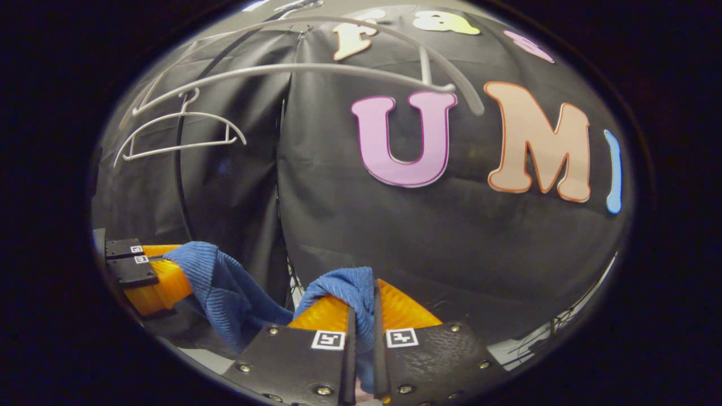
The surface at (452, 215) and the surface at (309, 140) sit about 51.4 cm from each other.
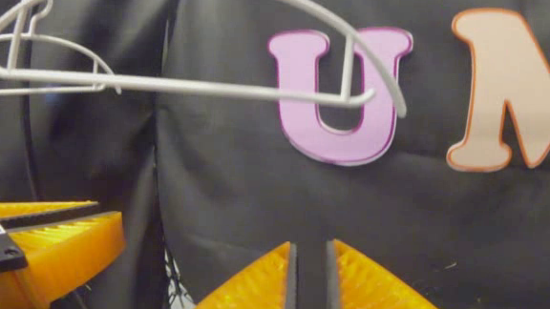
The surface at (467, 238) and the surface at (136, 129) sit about 76.5 cm from each other.
